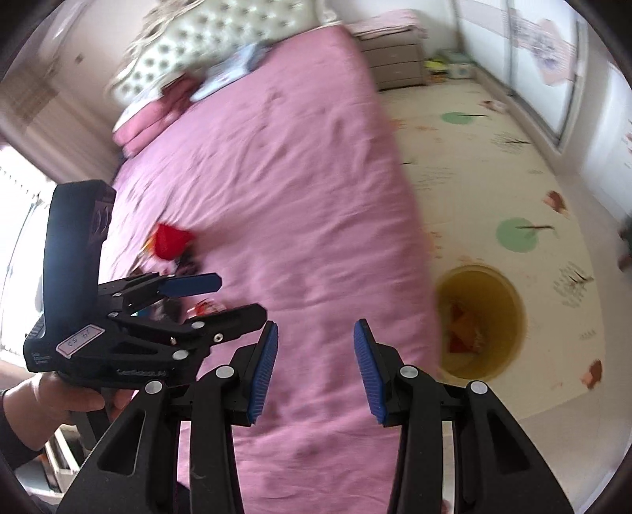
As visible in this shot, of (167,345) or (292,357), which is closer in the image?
(167,345)

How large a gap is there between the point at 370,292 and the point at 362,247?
7.2cm

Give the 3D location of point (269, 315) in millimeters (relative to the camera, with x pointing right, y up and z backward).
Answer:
(-70, -78, -370)

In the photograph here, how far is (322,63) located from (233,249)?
2.721ft

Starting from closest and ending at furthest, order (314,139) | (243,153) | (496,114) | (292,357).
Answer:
1. (292,357)
2. (314,139)
3. (243,153)
4. (496,114)

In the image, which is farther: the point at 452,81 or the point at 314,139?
the point at 452,81

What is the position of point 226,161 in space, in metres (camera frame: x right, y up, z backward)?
(-0.249, 0.296, -0.611)

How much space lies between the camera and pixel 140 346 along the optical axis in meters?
0.092

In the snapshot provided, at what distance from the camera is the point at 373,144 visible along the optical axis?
439mm

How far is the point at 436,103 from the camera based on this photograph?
1096mm

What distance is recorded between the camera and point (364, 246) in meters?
0.360

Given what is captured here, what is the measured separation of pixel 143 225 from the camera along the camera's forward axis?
70.9 cm

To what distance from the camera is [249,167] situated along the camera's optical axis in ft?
1.801

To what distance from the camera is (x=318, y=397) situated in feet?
0.958

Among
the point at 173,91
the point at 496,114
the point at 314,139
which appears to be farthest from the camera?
the point at 173,91

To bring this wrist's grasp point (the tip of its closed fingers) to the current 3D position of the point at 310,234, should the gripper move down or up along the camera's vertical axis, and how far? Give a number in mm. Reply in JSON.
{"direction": "up", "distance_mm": 89}

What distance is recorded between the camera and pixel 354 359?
299mm

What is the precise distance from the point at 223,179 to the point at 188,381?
58.4cm

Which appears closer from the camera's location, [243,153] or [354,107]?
[354,107]

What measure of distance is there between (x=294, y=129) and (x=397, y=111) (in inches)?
39.50

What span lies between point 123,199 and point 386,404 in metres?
1.521

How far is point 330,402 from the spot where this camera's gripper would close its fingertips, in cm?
21.1

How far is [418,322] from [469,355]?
1.669ft

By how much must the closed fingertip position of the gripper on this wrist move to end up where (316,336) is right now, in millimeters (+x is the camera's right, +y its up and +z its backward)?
(1, -62, -200)

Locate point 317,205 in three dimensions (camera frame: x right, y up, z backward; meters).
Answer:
(0.005, 0.107, -0.422)

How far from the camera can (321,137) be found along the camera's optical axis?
49.2cm

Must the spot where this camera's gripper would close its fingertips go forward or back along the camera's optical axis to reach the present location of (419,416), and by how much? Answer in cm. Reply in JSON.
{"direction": "back", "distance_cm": 7.0}
